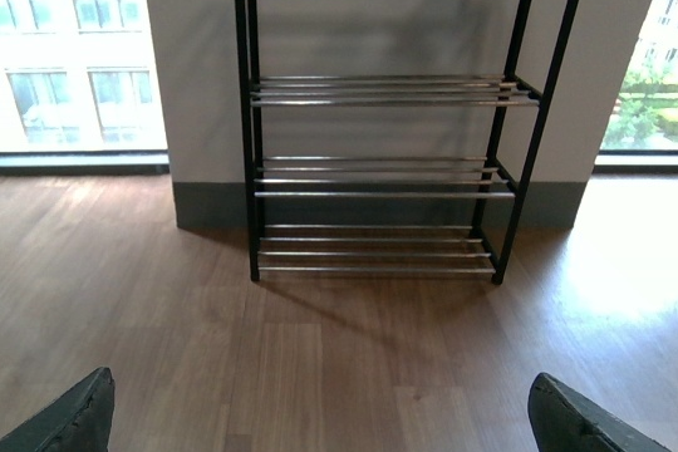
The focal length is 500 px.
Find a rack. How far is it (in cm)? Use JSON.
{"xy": [299, 245], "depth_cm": 116.3}
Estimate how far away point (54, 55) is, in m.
1.439
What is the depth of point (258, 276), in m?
1.035
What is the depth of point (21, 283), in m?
1.045
